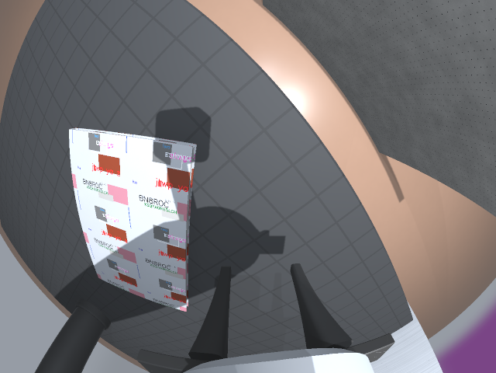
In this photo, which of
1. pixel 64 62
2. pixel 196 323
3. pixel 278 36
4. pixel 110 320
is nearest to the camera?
pixel 64 62

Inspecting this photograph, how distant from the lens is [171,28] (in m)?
0.112

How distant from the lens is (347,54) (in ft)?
1.512

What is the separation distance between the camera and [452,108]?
0.730ft

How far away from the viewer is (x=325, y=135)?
2.582 feet

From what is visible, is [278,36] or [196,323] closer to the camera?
[196,323]

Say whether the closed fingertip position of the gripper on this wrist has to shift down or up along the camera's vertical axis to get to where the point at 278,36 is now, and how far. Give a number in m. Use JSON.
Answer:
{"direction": "up", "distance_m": 0.662}

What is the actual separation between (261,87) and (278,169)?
0.062m

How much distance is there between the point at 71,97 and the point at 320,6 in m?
0.590

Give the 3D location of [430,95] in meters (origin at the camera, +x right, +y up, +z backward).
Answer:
(0.392, 0.195, -0.268)

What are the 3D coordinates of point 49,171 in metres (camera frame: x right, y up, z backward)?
(-0.256, 0.018, -0.165)

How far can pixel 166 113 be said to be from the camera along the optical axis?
13.8 cm

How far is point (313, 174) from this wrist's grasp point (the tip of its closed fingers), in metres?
0.080

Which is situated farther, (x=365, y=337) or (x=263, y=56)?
(x=263, y=56)

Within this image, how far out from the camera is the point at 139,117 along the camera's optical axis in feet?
0.457

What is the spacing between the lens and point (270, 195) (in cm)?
15.7

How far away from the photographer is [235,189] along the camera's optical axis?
15.6 cm

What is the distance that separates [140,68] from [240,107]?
9.0 cm

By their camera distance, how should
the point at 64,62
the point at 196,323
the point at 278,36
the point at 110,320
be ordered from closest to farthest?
1. the point at 64,62
2. the point at 196,323
3. the point at 110,320
4. the point at 278,36

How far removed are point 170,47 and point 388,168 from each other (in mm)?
1023

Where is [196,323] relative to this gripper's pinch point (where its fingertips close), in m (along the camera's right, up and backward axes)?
(-0.082, -0.149, -0.122)

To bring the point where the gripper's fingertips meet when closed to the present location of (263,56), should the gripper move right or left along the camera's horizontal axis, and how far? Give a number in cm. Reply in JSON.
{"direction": "right", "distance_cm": 5.6}

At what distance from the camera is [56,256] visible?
0.227m

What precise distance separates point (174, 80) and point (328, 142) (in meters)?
0.786

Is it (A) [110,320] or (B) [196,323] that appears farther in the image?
(A) [110,320]

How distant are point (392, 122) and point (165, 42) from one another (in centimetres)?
67.1

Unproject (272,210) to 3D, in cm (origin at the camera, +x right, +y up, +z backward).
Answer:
(2.0, -1.9, -16.1)
